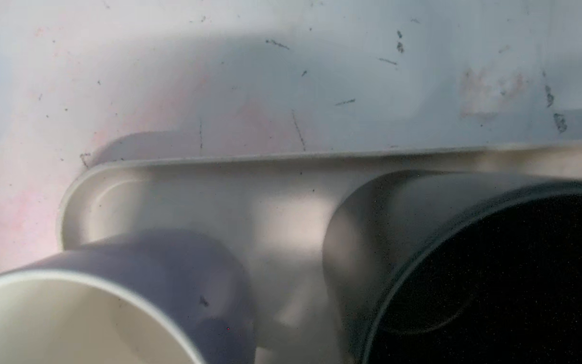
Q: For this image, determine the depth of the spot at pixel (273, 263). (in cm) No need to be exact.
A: about 16 cm
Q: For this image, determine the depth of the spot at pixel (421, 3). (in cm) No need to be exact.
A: about 16 cm
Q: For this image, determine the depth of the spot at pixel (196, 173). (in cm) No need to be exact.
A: about 16 cm
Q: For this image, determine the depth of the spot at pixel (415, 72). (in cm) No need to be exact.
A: about 16 cm
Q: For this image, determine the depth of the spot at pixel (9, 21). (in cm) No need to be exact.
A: about 16 cm
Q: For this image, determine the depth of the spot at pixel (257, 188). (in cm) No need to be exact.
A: about 16 cm
